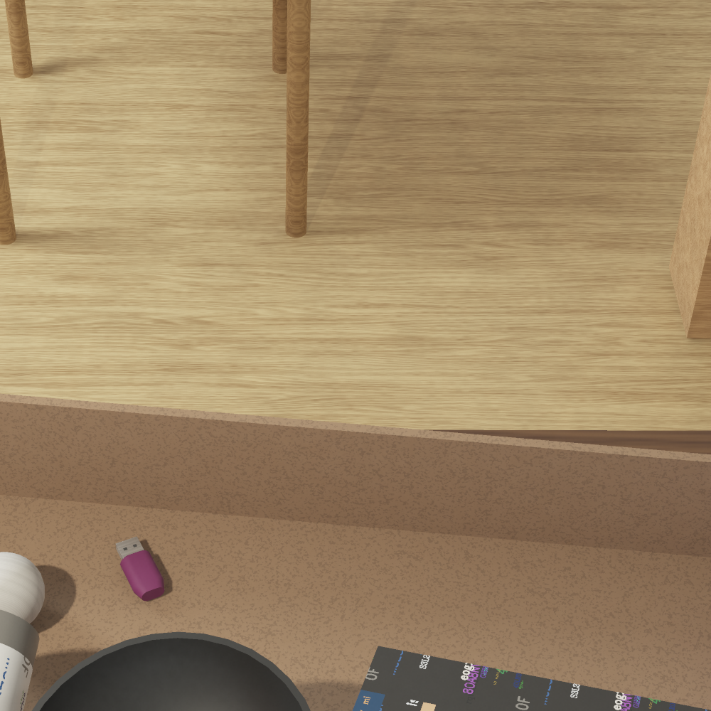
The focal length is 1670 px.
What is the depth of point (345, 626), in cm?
84.0
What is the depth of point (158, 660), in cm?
71.8
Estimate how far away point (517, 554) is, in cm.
87.7
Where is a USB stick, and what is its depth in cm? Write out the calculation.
Location: (140, 569)
Opposite edges: (126, 575), (153, 561)
Span in the image = √((153 - 126)² + (575 - 561)²) = 30 px
Real span ≈ 1.5 cm
Depth = focal length × real span / span in the image = 1670 × 1.5 / 30 = 83.5 cm
